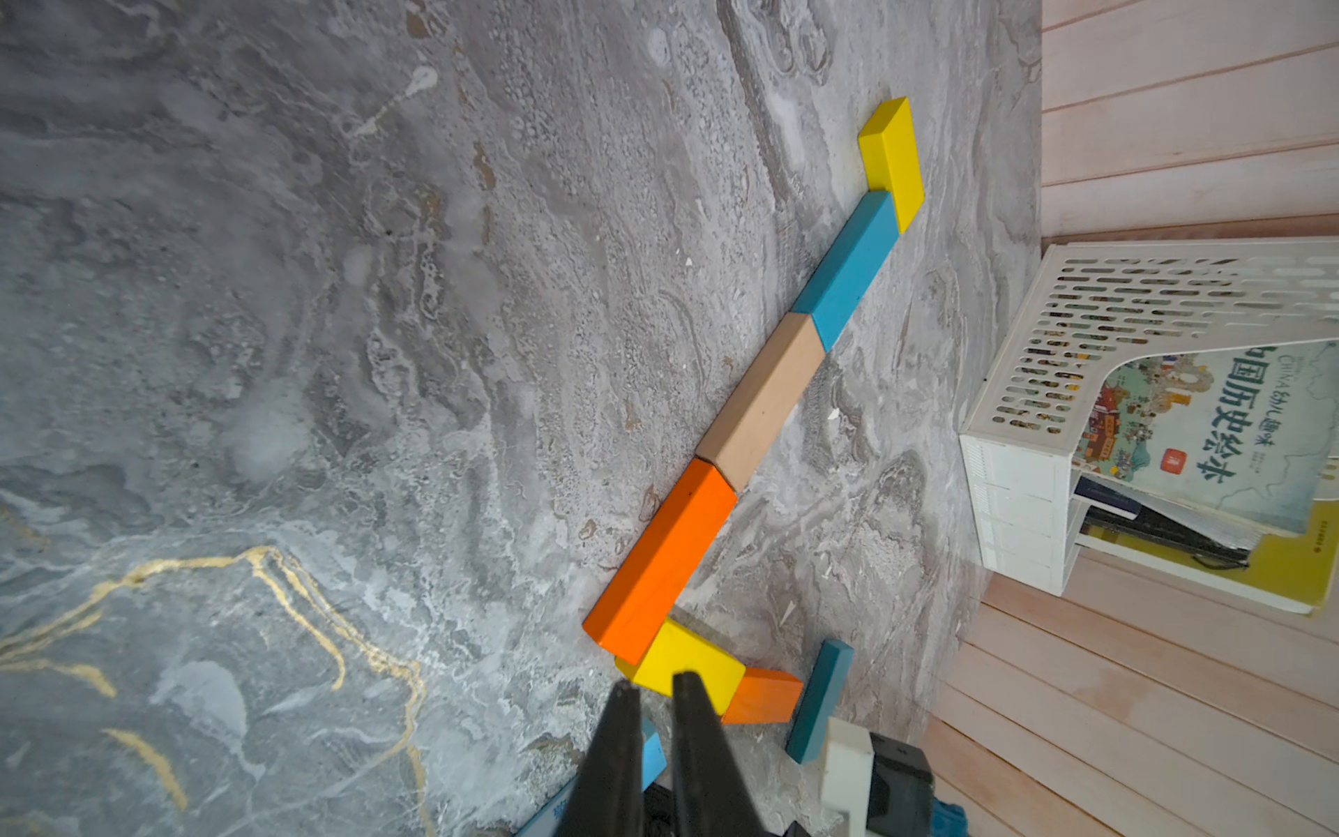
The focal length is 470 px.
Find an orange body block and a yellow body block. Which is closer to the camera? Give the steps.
Orange body block: at (630, 614), depth ≈ 20.2 cm
Yellow body block: at (890, 155), depth ≈ 25.6 cm
Depths: 20.2 < 25.6
Closer to the camera: orange body block
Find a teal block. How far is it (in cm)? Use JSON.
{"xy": [844, 277], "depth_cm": 25.3}
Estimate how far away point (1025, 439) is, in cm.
43.9
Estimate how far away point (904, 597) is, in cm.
47.7
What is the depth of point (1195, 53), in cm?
37.7
